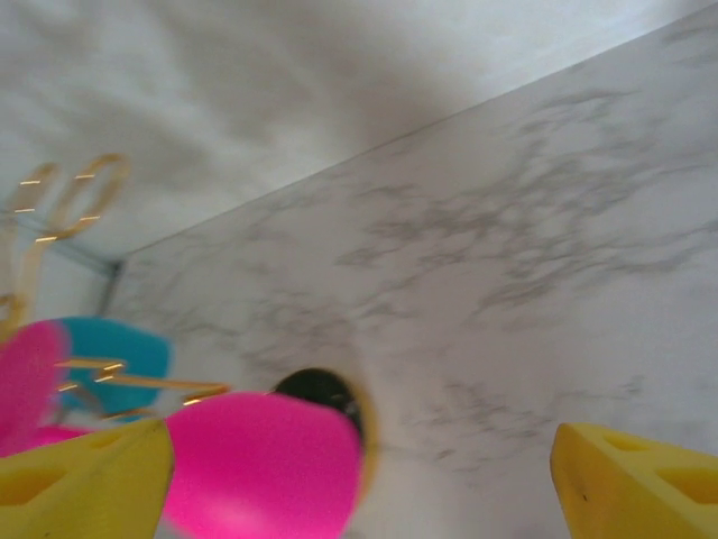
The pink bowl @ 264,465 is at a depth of 20.2 cm.
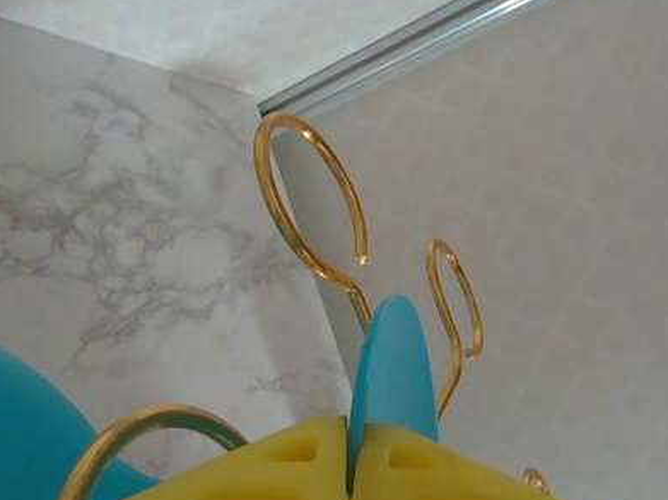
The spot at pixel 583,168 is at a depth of 73.8 cm.
